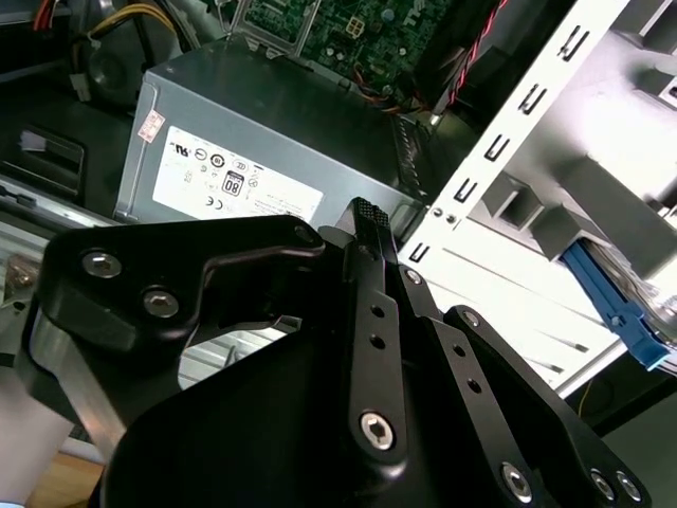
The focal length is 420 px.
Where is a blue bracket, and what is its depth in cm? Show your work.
Pixel: (621, 314)
Opposite edges: (601, 317), (623, 297)
Size in the image = √((623 - 601)² + (317 - 297)²) = 30 px
True size ≈ 2.0 cm
Distance from the camera = focal length · true size / size in the image = 420 · 2.0 / 30 = 28.0 cm
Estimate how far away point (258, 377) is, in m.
0.07
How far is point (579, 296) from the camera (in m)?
0.43
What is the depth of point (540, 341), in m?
0.47
